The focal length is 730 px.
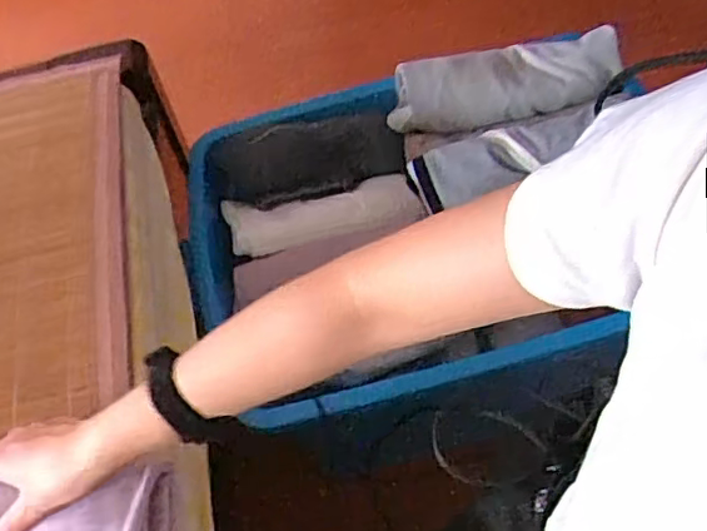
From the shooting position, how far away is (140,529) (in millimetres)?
530

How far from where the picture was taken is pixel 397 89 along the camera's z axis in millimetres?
962

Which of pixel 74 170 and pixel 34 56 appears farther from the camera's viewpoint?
pixel 34 56

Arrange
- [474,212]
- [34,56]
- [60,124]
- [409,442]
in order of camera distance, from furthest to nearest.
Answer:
[34,56] > [60,124] > [409,442] > [474,212]

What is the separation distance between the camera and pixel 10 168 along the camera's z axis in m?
0.769

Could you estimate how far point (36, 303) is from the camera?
675 mm

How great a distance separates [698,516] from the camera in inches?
13.15

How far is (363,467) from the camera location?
695 mm

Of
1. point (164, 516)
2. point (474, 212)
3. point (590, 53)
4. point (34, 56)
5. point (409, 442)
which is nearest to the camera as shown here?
point (474, 212)

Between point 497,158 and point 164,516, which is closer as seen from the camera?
point 164,516

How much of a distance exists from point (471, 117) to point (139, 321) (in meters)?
0.475

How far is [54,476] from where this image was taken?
1.675 ft

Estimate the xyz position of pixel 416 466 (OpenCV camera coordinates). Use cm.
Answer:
(6.0, 19.2, 69.8)

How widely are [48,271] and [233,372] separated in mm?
313

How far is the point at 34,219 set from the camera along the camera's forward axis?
729 mm

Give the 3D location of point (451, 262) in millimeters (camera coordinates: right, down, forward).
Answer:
(56, -2, 415)

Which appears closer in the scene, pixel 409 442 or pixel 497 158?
pixel 409 442

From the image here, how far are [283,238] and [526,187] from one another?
54.5 cm

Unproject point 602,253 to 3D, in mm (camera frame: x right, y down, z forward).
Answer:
(115, -6, 338)

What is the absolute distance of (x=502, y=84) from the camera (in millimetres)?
879

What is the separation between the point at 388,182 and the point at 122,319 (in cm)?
39.8

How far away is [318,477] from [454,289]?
1.126 feet

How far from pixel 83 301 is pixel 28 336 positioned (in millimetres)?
56
